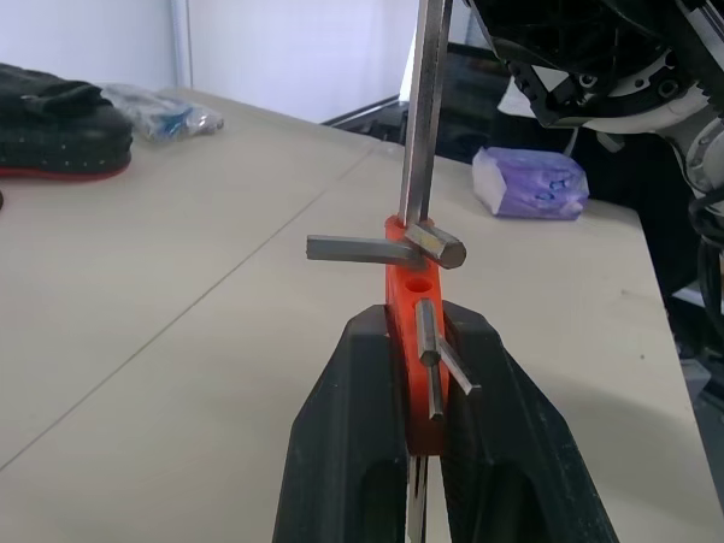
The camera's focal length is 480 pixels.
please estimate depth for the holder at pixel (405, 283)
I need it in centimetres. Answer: It's roughly 8.6 cm from the lens.
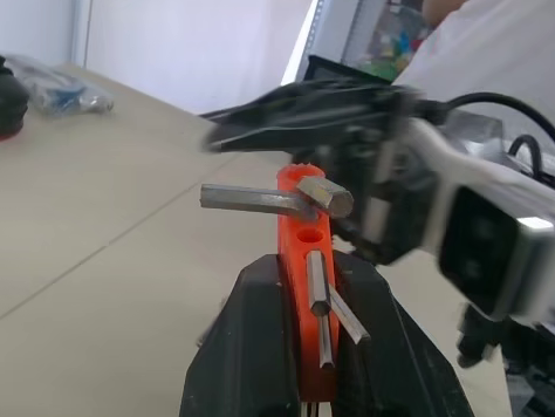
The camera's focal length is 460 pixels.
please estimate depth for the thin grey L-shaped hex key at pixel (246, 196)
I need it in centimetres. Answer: It's roughly 9.2 cm from the lens.
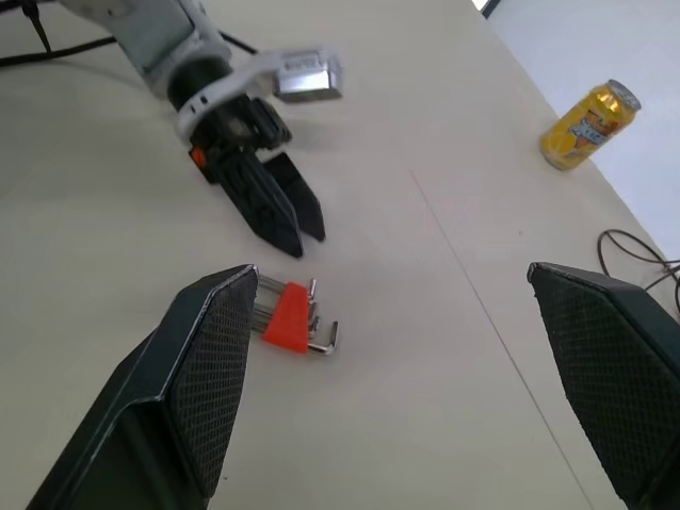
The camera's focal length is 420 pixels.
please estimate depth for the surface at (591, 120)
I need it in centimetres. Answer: It's roughly 54.1 cm from the lens.
